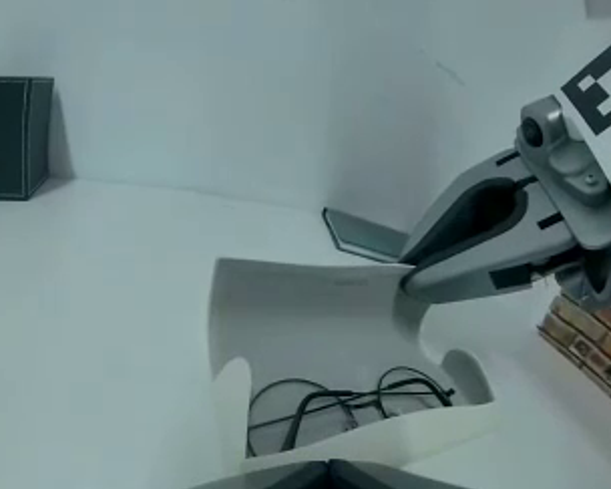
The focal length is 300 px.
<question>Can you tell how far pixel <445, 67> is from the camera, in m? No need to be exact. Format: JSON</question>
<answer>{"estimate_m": 0.52}</answer>
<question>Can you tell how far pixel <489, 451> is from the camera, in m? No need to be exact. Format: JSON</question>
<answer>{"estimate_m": 0.16}</answer>
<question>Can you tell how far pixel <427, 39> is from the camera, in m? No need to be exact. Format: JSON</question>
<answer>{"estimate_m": 0.48}</answer>
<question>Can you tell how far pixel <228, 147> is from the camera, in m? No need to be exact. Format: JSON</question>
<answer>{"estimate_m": 0.45}</answer>
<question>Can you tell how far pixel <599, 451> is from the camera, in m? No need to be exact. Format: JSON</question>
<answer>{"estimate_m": 0.17}</answer>
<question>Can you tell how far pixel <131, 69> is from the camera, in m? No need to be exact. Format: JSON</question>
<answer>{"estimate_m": 0.35}</answer>
